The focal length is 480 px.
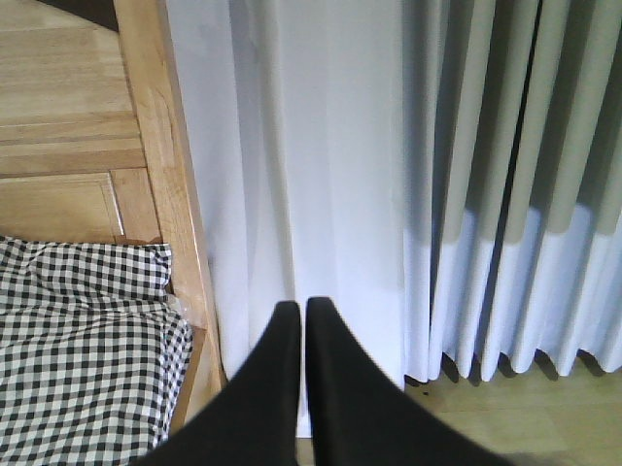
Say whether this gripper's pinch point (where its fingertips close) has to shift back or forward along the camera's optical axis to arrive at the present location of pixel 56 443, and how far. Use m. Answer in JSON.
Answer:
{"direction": "forward", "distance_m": 0.477}

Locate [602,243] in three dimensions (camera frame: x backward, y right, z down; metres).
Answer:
(-1.121, 0.693, 0.069)

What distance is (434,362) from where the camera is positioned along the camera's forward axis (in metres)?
1.27

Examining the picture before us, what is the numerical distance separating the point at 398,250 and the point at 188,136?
18.47 inches

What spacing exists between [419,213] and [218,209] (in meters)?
0.44

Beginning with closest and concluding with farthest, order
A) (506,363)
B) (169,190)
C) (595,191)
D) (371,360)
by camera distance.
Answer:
(371,360)
(169,190)
(595,191)
(506,363)

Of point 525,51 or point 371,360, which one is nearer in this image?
point 371,360

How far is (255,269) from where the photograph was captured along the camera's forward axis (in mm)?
1002

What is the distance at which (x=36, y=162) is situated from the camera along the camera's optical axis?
813 millimetres

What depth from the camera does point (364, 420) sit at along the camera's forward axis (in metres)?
0.07

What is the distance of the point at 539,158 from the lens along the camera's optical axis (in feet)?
3.59

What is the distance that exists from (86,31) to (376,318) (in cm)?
75.4

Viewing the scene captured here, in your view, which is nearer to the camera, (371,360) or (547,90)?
(371,360)

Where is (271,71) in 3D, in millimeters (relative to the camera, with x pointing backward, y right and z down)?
(-833, -49, -244)

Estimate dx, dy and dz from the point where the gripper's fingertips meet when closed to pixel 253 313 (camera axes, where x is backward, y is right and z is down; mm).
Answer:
(-894, -99, 180)

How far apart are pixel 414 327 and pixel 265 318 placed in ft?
1.35

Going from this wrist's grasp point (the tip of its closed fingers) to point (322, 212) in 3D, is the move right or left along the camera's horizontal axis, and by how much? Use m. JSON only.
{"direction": "right", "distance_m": 0.043}

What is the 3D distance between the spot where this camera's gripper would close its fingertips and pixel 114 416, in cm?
60.9

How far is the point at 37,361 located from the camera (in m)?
0.68

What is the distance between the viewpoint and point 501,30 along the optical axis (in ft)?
3.10

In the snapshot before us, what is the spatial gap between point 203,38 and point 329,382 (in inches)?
33.89

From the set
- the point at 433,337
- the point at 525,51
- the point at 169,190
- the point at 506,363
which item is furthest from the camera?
the point at 506,363

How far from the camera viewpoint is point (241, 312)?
1.02 meters

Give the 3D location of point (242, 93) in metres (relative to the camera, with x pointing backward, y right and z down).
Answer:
(-0.913, -0.109, -0.226)

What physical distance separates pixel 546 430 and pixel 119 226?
1.10 m

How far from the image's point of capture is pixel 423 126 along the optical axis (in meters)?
0.99

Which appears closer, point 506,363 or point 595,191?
point 595,191
